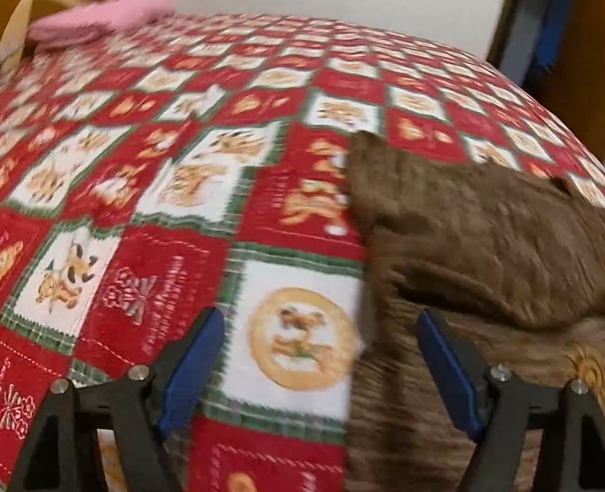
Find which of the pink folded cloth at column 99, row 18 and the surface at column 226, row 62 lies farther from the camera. the pink folded cloth at column 99, row 18
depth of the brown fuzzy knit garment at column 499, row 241 roughly 17.9 cm
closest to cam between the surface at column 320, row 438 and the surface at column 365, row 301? the surface at column 320, row 438
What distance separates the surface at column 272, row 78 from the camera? roughly 36.2 cm
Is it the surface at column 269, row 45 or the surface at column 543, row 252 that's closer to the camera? the surface at column 543, row 252
